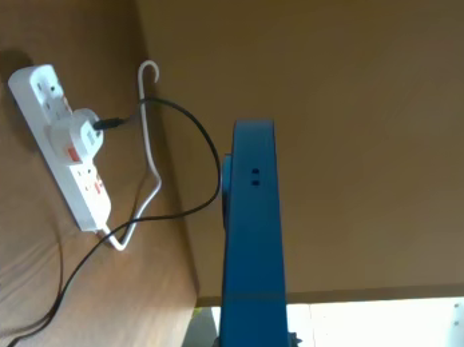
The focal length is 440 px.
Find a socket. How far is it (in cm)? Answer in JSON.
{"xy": [60, 126], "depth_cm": 46.6}
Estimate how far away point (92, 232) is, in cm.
58.2
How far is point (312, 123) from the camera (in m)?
0.895
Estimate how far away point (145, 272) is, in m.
0.745
